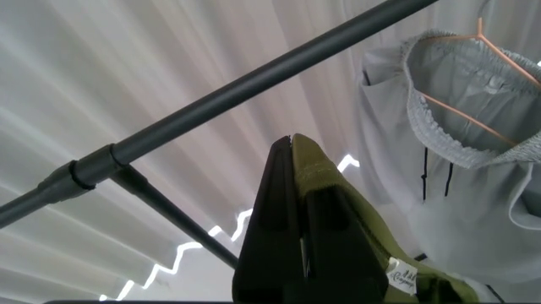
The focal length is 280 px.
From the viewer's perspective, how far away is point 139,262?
132.4cm

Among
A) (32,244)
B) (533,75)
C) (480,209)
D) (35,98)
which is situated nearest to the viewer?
(533,75)

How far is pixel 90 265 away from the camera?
120.3cm

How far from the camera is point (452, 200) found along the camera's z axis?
57.0 cm

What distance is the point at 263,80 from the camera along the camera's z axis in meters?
0.28

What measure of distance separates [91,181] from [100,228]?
3.290ft

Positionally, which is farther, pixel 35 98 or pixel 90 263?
pixel 90 263

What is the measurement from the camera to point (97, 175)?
0.29 meters

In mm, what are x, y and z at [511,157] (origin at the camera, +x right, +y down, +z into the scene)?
(325, 6, 358)

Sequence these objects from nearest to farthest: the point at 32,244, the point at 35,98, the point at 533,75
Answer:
the point at 533,75 → the point at 35,98 → the point at 32,244

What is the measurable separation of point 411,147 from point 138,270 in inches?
54.14

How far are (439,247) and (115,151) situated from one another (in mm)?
723

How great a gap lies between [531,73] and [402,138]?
0.697ft

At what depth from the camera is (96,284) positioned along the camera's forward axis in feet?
4.24

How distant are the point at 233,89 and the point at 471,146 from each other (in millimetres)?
417

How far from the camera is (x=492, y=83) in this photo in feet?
1.24

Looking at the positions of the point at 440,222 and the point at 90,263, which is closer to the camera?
the point at 440,222

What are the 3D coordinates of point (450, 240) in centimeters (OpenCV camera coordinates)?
(41.9, 20.0, 61.8)

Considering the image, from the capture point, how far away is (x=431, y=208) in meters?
0.62

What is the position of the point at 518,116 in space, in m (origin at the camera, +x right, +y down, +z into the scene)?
(0.357, -0.053, 0.382)

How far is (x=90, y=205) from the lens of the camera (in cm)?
104.2

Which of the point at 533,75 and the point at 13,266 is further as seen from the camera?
the point at 13,266

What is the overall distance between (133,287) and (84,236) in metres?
0.53
